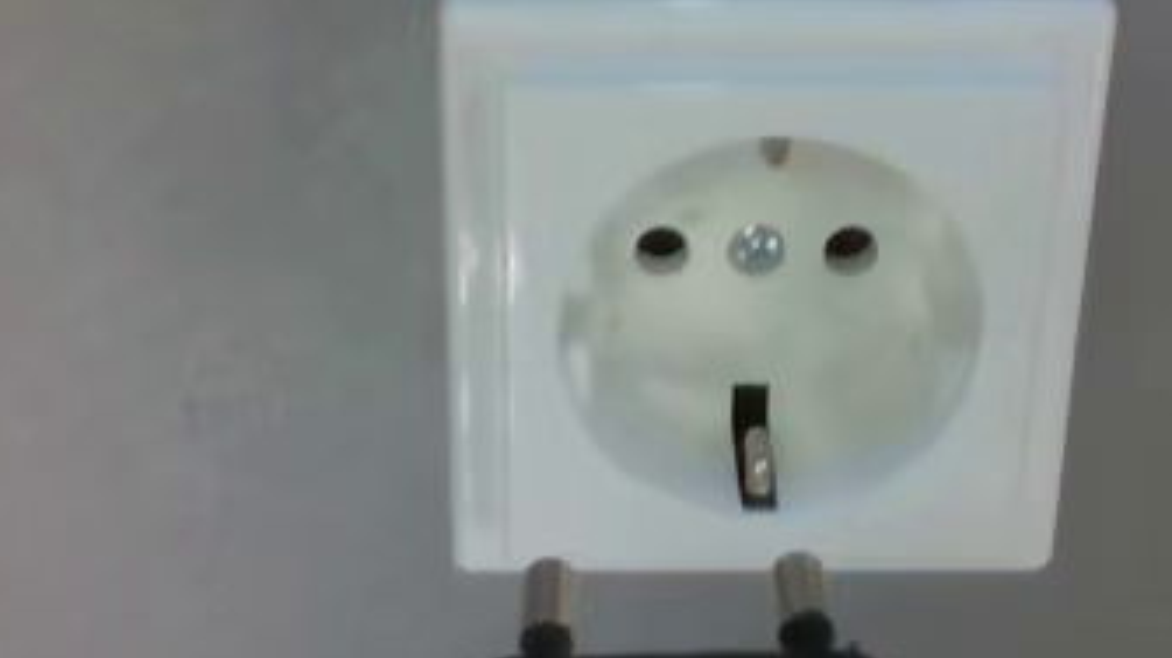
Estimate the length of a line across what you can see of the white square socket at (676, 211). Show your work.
Actual span ~ 5.5 cm
Endpoints: (449, 211), (1089, 211)
Span in the image = 1089 - 449 = 640 px
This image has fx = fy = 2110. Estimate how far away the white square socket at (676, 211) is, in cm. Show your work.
Distance = focal length * actual span / span in the image = 2110 * 5.5 / 640 = 18.1 cm
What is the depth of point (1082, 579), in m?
0.263
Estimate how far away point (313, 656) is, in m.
0.267
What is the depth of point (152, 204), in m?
0.239
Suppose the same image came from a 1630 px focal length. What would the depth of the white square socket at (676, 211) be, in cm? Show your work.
Distance = focal length * actual span / span in the image = 1630 * 5.5 / 640 = 14.0 cm
